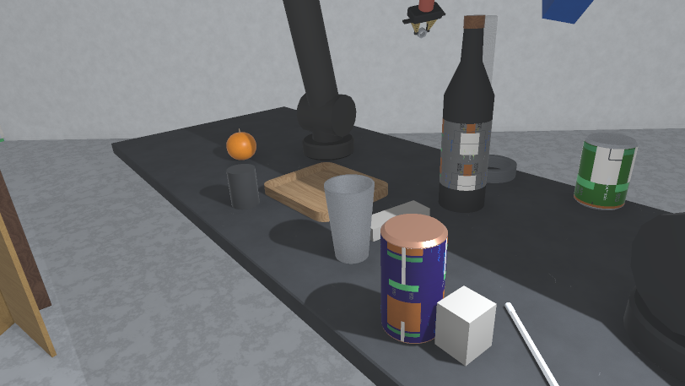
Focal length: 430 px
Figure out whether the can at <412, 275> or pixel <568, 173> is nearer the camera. the can at <412, 275>
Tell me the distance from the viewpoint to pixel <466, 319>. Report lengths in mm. ~405mm
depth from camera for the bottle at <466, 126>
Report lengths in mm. ~654mm
